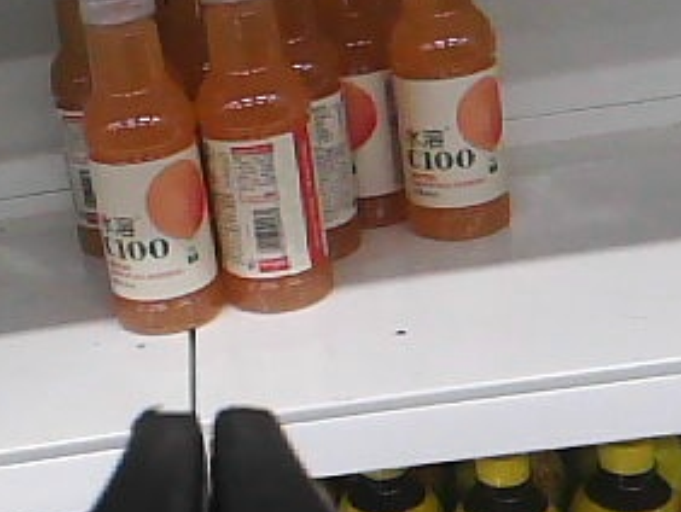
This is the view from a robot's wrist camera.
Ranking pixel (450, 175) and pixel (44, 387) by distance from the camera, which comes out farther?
pixel (450, 175)
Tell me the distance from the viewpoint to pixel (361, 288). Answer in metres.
0.70
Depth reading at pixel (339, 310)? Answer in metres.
0.68
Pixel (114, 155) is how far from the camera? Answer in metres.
0.63
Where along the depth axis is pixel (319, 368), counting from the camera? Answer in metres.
0.62
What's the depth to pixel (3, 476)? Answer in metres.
0.57
